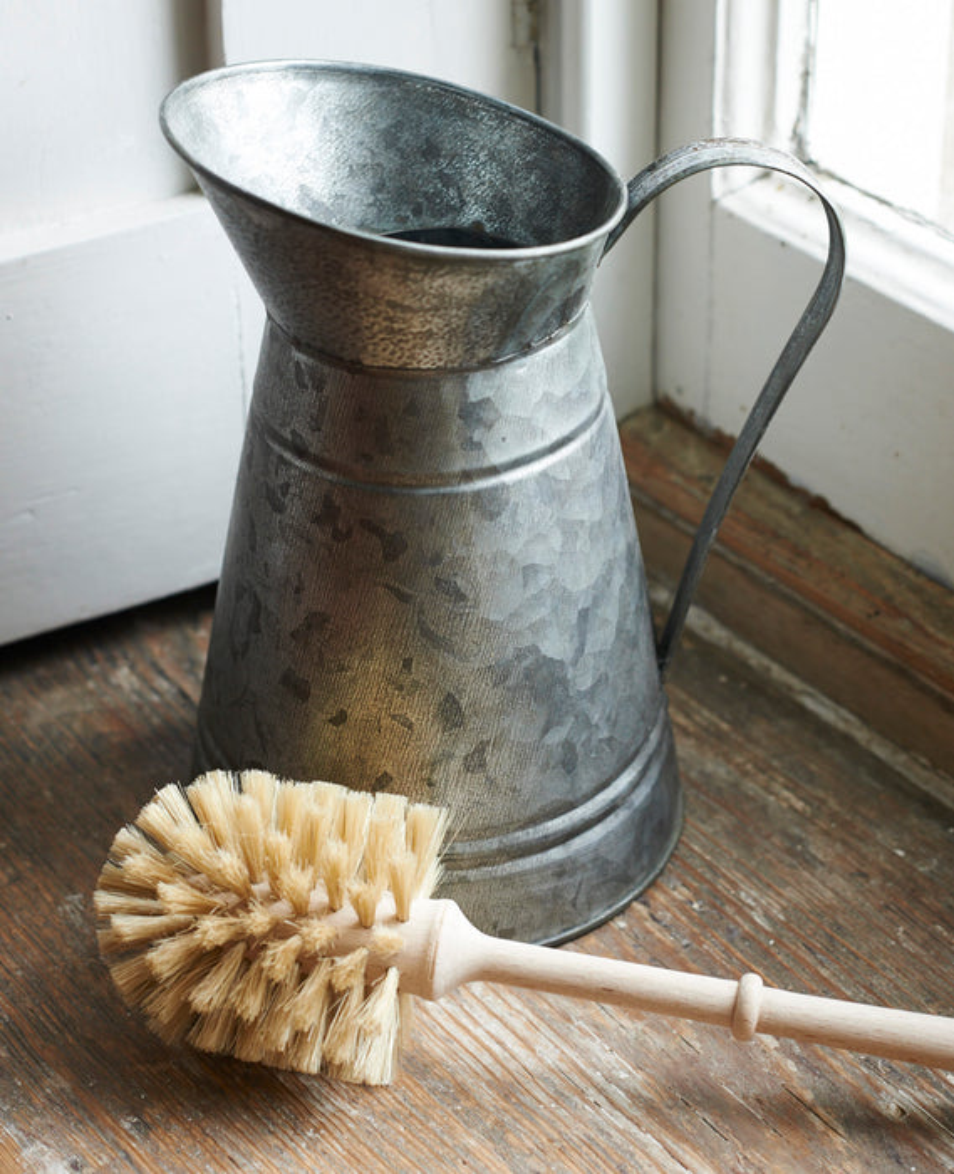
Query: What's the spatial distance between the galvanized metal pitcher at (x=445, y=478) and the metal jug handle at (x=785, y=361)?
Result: about 11.5 cm
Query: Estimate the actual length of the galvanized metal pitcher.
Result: about 25.7 cm
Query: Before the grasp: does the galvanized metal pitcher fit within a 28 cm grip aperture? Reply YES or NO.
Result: YES
